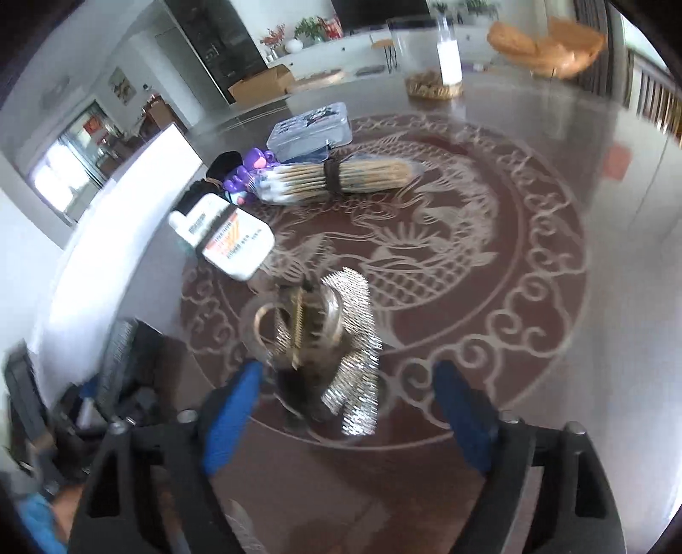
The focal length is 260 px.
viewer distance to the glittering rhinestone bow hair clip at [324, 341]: 12.1 centimeters
